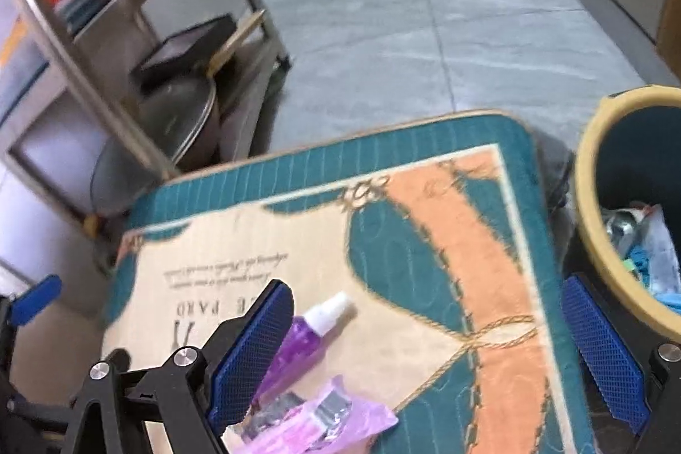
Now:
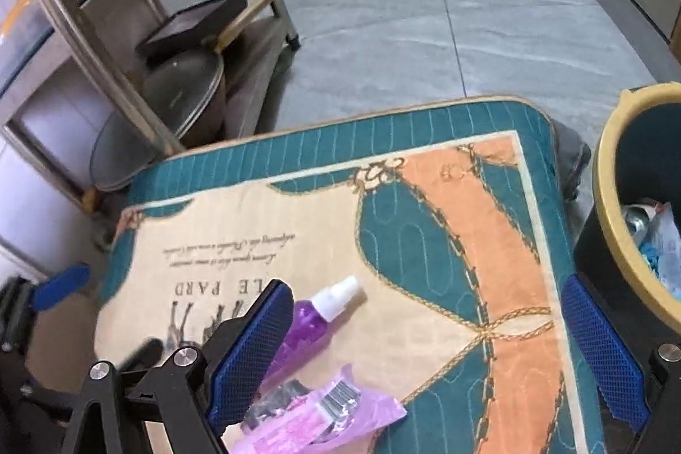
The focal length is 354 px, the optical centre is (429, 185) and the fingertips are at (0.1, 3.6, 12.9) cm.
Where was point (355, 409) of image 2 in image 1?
[347, 417]
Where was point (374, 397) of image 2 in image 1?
[365, 405]
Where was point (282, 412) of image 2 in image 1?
[280, 422]
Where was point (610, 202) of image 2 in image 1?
[589, 208]
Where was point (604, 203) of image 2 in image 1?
[582, 210]
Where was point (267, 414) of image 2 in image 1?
[266, 424]
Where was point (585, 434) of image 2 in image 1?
[573, 437]
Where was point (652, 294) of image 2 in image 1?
[633, 298]
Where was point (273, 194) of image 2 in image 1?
[266, 215]
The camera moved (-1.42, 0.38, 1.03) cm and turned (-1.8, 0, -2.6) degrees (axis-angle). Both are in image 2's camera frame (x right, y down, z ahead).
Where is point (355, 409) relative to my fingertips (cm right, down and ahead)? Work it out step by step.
Same point in image 1: (347, 417)
Lens distortion: too large to triangulate
Depth ~ 17.5 cm
Right of the camera ~ -4.3 cm
Down from the camera ~ 13.2 cm
Offset = (right, down, depth) - fingertips = (-4.3, 13.2, 17.5) - (0.1, 3.6, 12.9) = (-4.4, 9.6, 4.6) cm
Between the fingers? no
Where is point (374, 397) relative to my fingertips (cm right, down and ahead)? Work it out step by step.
Same point in image 1: (365, 405)
Lens distortion: too large to triangulate
Depth ~ 19.1 cm
Right of the camera ~ -3.4 cm
Down from the camera ~ 13.3 cm
Offset = (right, down, depth) - fingertips = (-3.4, 13.3, 19.1) - (0.1, 3.6, 12.9) = (-3.5, 9.7, 6.2) cm
Between the fingers? no
